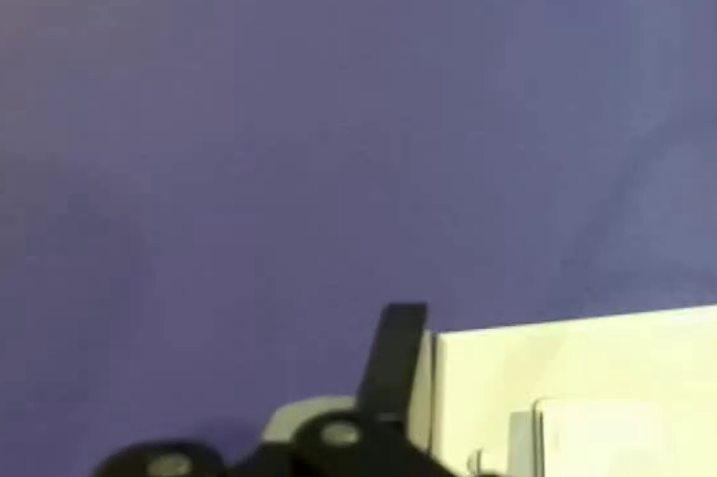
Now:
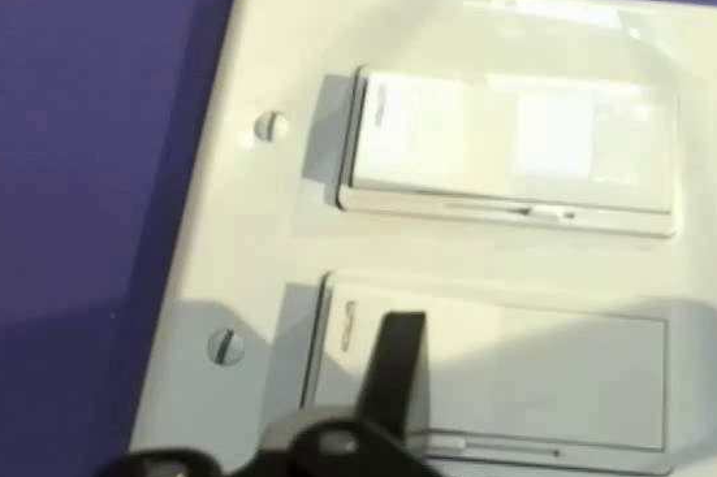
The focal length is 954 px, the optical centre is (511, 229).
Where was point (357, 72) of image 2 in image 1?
[534, 406]
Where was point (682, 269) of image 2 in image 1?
out of view
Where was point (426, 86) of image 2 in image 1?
[588, 409]
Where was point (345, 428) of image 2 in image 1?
on the gripper
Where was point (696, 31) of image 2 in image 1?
out of view
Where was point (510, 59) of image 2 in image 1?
[647, 372]
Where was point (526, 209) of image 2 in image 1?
out of view
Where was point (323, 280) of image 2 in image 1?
out of view
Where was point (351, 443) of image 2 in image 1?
on the gripper
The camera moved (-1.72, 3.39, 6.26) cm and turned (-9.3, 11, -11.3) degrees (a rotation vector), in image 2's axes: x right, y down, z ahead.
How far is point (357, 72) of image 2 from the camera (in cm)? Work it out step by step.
Match in image 1: (534, 406)
Lens distortion: small
Without the rotation = (534, 406) rotated by (9.3, -11, 11.3) degrees = (331, 234)
Parallax in y = 234 - 72 = 162 px
Pixels from centre = 234 - 229 = 5 px
Depth = (focal length · move down - pixels from centre · move ahead) / parallax = (954 · 3.39 - 5 · 6.26) / 162 = (3234.06 - 31.3) / 162 = 3202.76 / 162 = 19.8 cm
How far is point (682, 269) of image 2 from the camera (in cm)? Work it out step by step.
Match in image 1: out of view, so can't triangulate
Estimated depth ≈ 18.2 cm
